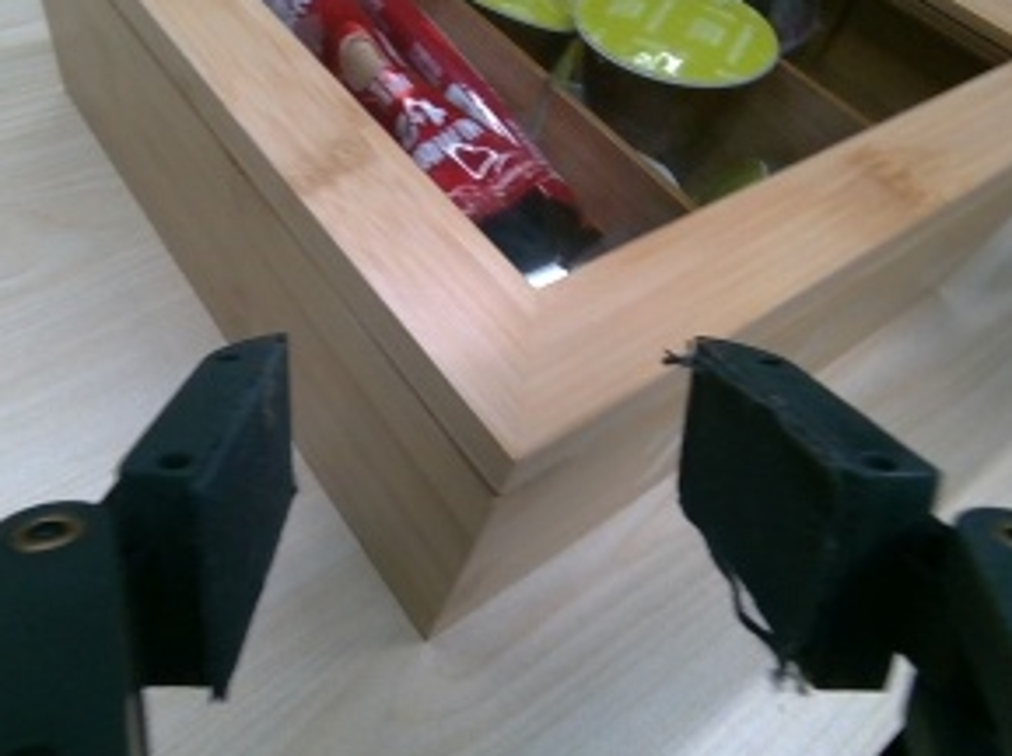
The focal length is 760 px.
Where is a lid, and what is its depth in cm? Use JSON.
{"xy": [667, 26], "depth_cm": 19.6}
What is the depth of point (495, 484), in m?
0.114
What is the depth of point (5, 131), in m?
0.255
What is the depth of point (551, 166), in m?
0.185
